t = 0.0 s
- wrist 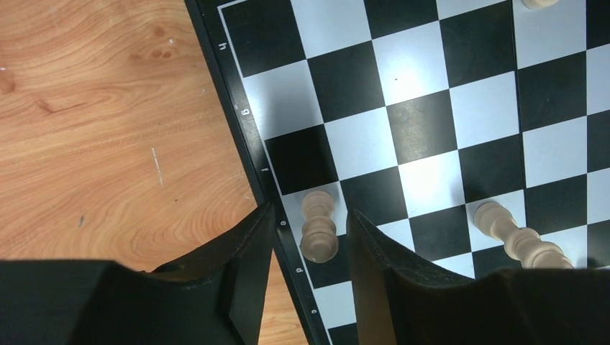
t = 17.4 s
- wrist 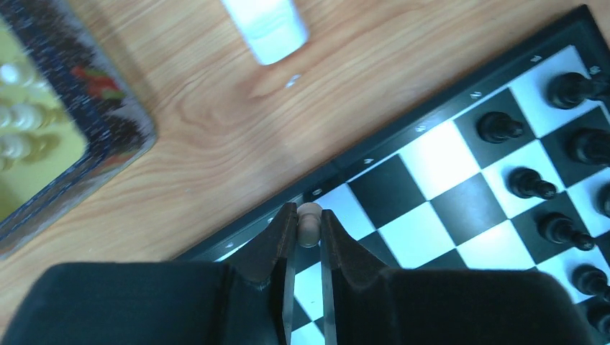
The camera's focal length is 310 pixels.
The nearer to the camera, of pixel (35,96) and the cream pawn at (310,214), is the cream pawn at (310,214).
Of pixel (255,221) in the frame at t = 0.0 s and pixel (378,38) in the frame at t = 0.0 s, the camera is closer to pixel (255,221) in the frame at t = 0.0 s.
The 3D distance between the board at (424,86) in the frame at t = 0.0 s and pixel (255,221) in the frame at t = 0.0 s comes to 103mm.
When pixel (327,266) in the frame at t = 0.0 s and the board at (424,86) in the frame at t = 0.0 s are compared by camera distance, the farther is pixel (327,266) in the frame at t = 0.0 s.
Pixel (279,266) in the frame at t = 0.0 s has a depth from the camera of 183mm.
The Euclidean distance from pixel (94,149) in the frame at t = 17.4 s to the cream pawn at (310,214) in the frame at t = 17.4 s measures 107mm.
